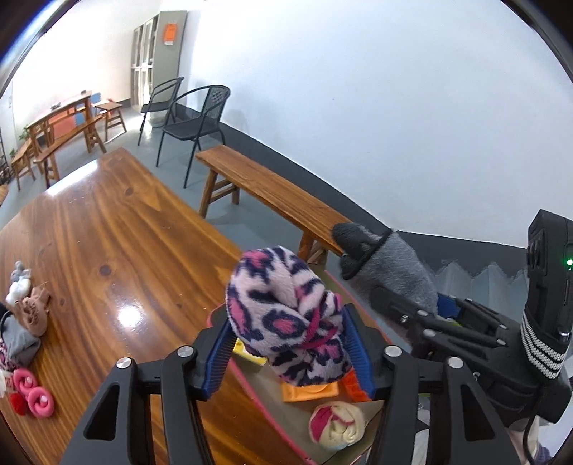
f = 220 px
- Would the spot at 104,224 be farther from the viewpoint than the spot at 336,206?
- no
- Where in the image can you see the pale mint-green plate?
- no pale mint-green plate in this image
